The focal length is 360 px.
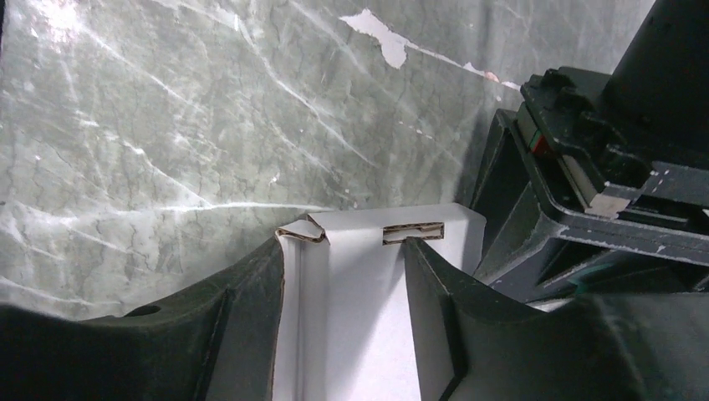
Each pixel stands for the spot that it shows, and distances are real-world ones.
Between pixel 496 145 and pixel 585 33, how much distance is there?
0.106 meters

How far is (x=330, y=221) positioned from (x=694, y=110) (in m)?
0.121

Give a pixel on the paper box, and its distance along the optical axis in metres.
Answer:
(355,327), 0.149 metres

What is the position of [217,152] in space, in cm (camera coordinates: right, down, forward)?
(-5.5, -1.8, 14.0)

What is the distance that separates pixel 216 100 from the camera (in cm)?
13.6

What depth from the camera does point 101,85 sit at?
0.396 ft

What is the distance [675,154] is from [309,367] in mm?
149

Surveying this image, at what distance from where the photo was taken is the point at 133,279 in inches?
5.40

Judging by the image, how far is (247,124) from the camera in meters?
0.142

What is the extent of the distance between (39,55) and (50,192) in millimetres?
44

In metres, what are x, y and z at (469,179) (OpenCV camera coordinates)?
(0.057, -0.010, 0.192)

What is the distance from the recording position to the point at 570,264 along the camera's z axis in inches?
5.29

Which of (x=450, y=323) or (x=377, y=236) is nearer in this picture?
(x=450, y=323)

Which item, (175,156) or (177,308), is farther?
(175,156)

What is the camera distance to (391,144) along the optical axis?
16.9cm

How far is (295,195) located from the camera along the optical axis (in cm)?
15.6

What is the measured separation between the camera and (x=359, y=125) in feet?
0.526

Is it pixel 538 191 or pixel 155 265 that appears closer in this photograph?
pixel 538 191
